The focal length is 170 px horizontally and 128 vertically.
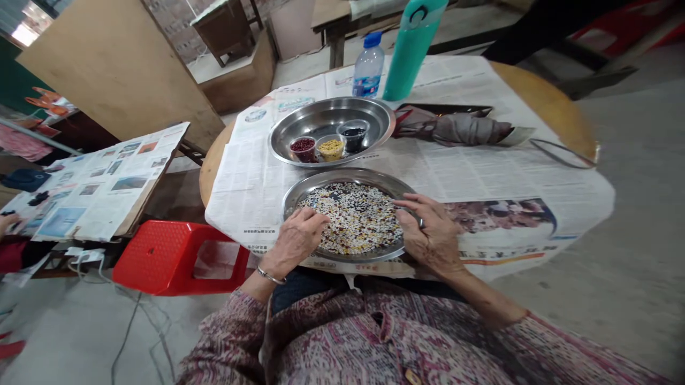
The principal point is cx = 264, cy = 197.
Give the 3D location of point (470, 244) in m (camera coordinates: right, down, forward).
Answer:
(0.333, 0.102, 0.277)

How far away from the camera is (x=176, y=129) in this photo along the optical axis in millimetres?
1010

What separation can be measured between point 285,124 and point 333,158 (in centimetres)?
17.8

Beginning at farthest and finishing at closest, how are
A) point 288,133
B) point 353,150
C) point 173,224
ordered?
point 173,224 → point 288,133 → point 353,150

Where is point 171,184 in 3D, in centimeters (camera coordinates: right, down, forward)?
(-85.1, -14.2, 157.3)

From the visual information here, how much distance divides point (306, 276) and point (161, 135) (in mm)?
1235

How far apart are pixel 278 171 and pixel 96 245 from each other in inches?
43.76

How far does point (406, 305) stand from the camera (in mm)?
292

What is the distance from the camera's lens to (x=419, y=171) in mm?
352

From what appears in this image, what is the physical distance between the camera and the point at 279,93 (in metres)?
0.678

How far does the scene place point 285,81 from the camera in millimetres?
1963

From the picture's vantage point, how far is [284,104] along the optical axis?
625 mm

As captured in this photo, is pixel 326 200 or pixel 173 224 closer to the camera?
pixel 326 200

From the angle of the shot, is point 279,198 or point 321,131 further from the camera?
point 321,131

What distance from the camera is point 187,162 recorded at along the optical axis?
71.30 inches

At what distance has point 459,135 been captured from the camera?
1.073 ft

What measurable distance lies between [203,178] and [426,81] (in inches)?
28.35

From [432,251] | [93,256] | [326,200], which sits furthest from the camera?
[93,256]

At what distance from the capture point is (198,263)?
1040 millimetres

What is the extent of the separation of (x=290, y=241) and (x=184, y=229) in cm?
47.8

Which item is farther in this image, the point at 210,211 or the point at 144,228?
the point at 144,228

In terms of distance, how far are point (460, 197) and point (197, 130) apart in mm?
1662

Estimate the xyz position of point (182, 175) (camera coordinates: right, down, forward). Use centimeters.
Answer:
(-76.4, -26.4, 159.6)
